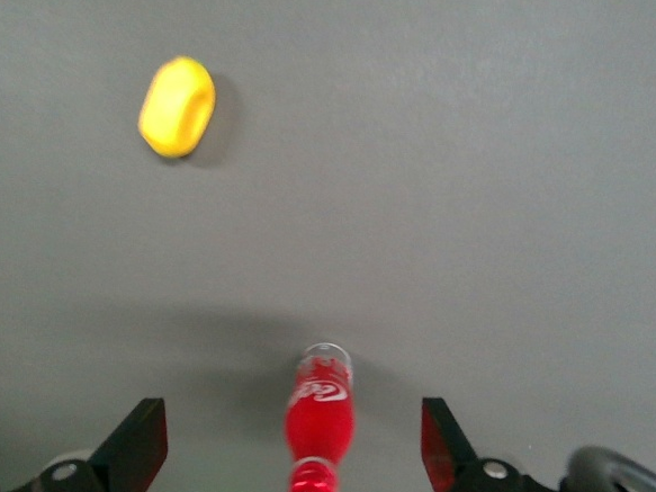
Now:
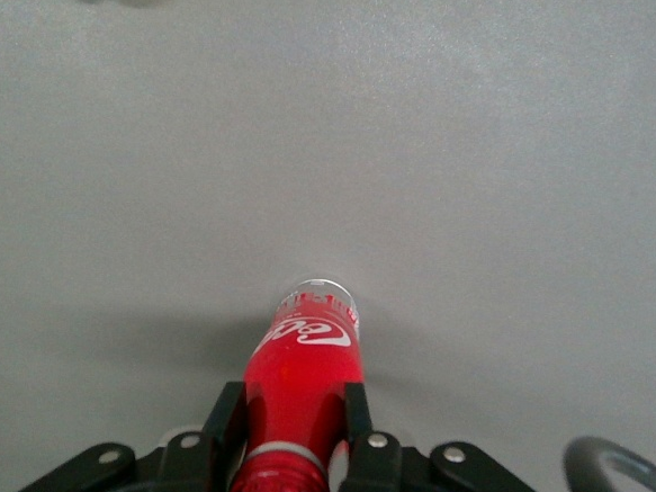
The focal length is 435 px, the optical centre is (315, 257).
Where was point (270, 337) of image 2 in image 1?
[299, 395]
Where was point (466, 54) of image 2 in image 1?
[417, 200]
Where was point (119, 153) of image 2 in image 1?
[190, 264]
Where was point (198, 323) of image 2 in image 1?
[244, 373]
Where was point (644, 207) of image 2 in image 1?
[535, 293]
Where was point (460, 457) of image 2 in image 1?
on the gripper
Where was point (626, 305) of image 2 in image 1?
[527, 356]
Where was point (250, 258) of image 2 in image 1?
[278, 330]
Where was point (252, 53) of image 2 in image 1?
[278, 200]
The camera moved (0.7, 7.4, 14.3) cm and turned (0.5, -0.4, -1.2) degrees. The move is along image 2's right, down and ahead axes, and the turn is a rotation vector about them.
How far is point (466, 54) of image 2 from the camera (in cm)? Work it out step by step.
In image 1: (417, 200)
Lens distortion: small
Corrected for the turn = (417, 200) rotated by (-0.5, 0.4, 1.2) degrees = (421, 206)
Parallax in y = 206 - 54 = 152 px
Pixels from centre = 206 - 257 = -51 px
Depth = (focal length * move down - pixels from centre * move ahead) / parallax = (435 * 7.4 - (-51) * 14.3) / 152 = (3219 - (-729.3)) / 152 = 3948.3 / 152 = 26.0 cm
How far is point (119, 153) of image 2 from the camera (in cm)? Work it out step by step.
In image 1: (190, 264)
Lens distortion: small
Corrected for the turn = (190, 264) rotated by (-0.5, 0.4, 1.2) degrees = (193, 265)
Parallax in y = 265 - 153 = 112 px
Pixels from centre = 265 - 257 = 8 px
Depth = (focal length * move down - pixels from centre * move ahead) / parallax = (435 * 7.4 - 8 * 14.3) / 112 = (3219 - 114.4) / 112 = 3104.6 / 112 = 27.7 cm
